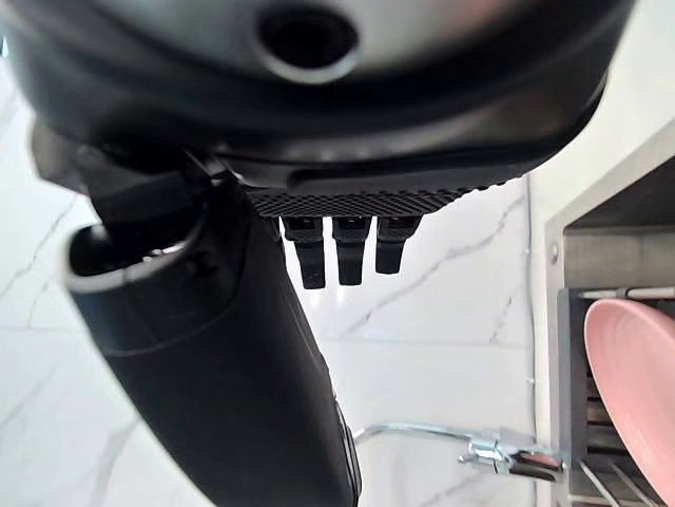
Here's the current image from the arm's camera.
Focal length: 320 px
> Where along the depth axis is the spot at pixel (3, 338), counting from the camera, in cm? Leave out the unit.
58.3
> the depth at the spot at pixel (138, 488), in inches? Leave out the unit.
20.4
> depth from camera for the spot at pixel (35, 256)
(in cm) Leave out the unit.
59.0
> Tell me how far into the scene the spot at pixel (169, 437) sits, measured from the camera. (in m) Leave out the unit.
0.064
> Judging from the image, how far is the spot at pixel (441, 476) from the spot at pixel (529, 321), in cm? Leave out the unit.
25.6
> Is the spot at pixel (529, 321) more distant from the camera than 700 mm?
nope
